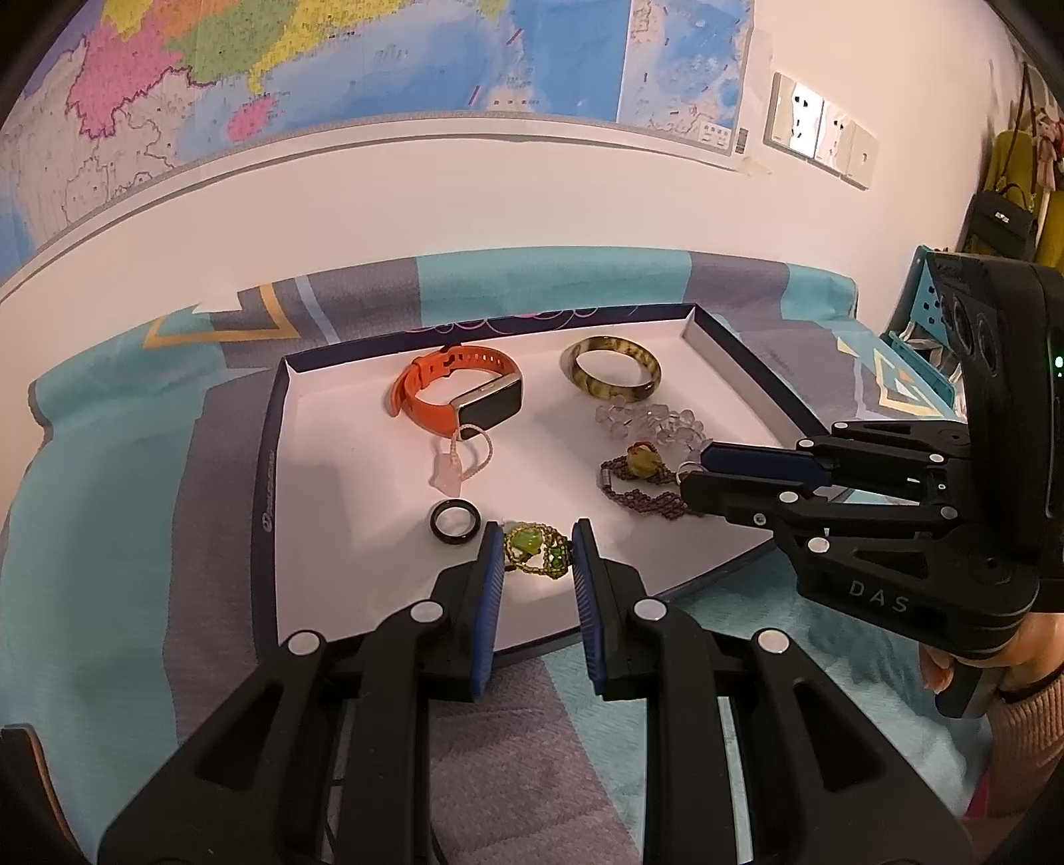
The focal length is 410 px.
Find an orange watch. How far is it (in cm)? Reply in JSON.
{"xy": [489, 404], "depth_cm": 20.9}
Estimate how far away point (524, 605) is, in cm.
15.3
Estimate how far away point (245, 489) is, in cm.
17.3
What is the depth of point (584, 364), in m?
0.271
